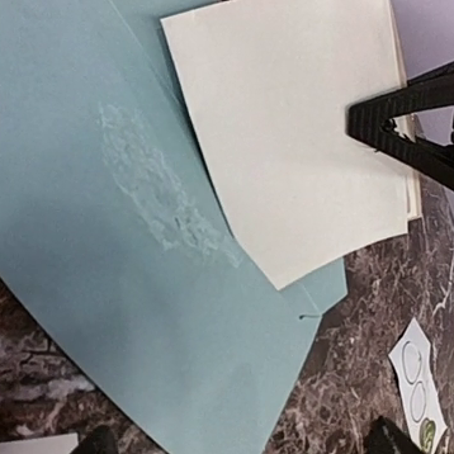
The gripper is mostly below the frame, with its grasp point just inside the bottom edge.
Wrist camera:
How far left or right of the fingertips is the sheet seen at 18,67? left: 3.0 inches
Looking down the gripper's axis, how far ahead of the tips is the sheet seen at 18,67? around 2.9 inches
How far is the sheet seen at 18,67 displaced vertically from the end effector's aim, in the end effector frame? up: 3.1 inches
